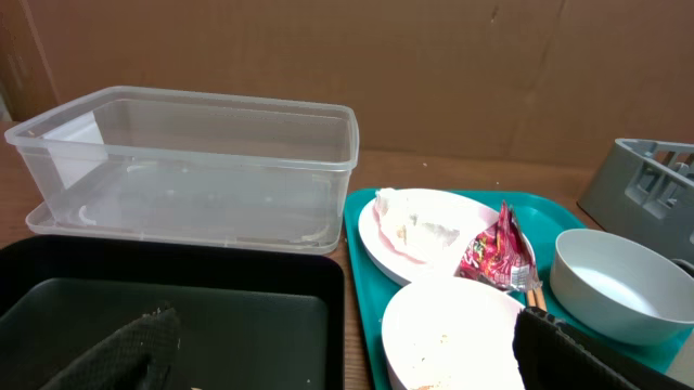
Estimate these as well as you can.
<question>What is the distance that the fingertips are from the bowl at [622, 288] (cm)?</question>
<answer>Approx. 39.0 cm</answer>
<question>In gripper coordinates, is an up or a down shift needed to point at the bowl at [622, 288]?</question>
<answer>Down</answer>
